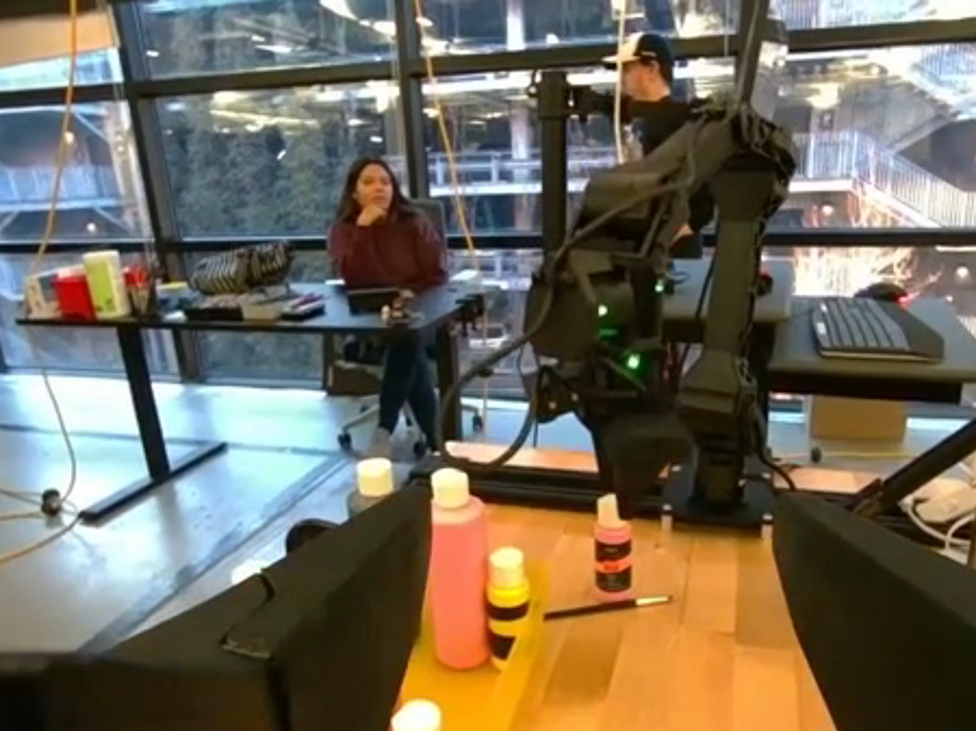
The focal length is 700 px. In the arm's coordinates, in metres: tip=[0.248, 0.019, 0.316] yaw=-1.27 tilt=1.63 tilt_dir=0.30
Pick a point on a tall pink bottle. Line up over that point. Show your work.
Tall pink bottle: pixel (458, 510)
Spot straight below the gripper: below the image
Error right in the image ≈ -0.070 m
Error up in the image ≈ 0.395 m
Image right, in the arm's axes = (cos(yaw), sin(yaw)) = (cos(-1.27), sin(-1.27)) = (0.296, -0.955)
Image up, in the arm's axes = (-sin(yaw), cos(yaw)) = (0.955, 0.296)
Move = error right * image right + error up * image up = -0.070 * (0.296, -0.955) + 0.395 * (0.955, 0.296) = (0.357, 0.184) m
Goal = tip + move = (0.248, 0.019) + (0.357, 0.184) = (0.605, 0.203) m
Distance to move = sqrt(0.357^2 + 0.184^2) = 0.402 m
Already lined up (within 0.02 m)? 0.402 >= 0.02, so no
